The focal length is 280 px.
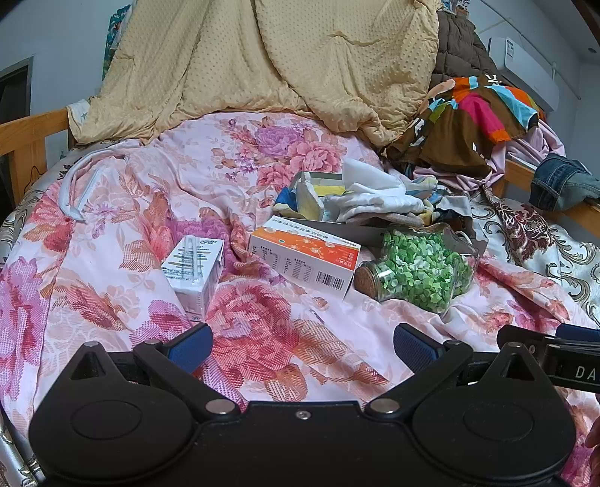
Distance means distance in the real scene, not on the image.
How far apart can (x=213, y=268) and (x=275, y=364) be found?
12.0 centimetres

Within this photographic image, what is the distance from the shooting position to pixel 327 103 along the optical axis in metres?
0.70

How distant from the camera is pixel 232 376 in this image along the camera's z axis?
0.587ft

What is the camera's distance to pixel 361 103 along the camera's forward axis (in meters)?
0.72

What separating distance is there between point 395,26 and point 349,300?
0.99 m

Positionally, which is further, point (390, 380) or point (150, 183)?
point (150, 183)

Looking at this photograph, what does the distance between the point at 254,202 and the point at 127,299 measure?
0.33 m

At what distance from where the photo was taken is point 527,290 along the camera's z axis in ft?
1.01

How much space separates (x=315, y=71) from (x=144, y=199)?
774 mm

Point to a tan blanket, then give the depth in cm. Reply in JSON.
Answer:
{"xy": [270, 60], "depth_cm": 76.0}

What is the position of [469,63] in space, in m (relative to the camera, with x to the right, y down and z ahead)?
(0.559, -0.662, 0.650)

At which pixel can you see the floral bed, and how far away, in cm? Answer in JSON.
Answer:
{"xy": [124, 232], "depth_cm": 21.7}

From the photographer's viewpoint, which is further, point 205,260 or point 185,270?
point 205,260

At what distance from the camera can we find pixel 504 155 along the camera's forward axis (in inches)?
21.72

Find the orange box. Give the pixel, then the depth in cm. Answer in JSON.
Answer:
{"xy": [304, 259], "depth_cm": 30.7}

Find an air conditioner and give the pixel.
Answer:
[525, 71]

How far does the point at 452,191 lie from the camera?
2.014ft

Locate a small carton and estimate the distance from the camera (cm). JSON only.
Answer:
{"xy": [195, 270], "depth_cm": 25.0}

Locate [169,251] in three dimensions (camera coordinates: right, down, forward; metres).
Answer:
(-0.154, -0.008, 0.298)

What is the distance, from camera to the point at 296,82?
0.74 meters

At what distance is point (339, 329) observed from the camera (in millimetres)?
270

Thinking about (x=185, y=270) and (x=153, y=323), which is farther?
(x=185, y=270)
